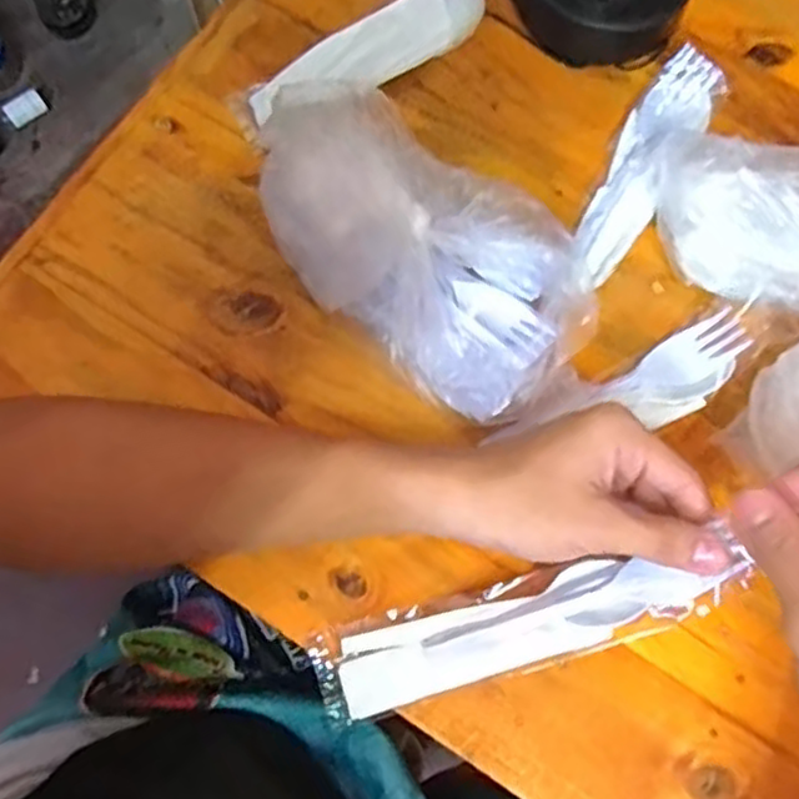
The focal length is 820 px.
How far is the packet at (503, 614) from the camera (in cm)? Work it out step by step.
Edges: (320, 686), (747, 553)
True span ≈ 21.1 cm
Span in the image = √((747 − 320)² + (686 − 553)²) = 447 px
Depth = focal length × true span ÷ span in the image = 820 × 21.1 ÷ 447 = 38.7 cm
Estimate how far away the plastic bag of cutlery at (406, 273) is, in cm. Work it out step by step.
Edges: (268, 117), (562, 364)
True span ≈ 19.5 cm
Span in the image = √((562 − 268)² + (364 − 117)²) = 384 px
Depth = focal length × true span ÷ span in the image = 820 × 19.5 ÷ 384 = 41.6 cm
